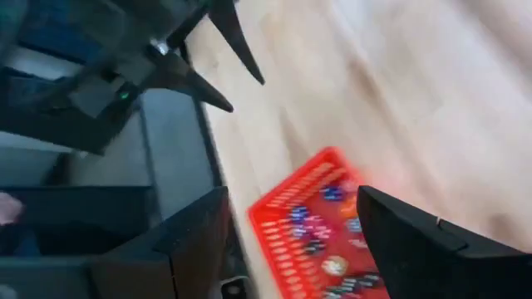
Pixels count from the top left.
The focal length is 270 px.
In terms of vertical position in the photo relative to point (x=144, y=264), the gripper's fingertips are further up.
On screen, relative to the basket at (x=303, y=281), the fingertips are higher.
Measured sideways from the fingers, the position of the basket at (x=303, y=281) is 2 cm right.
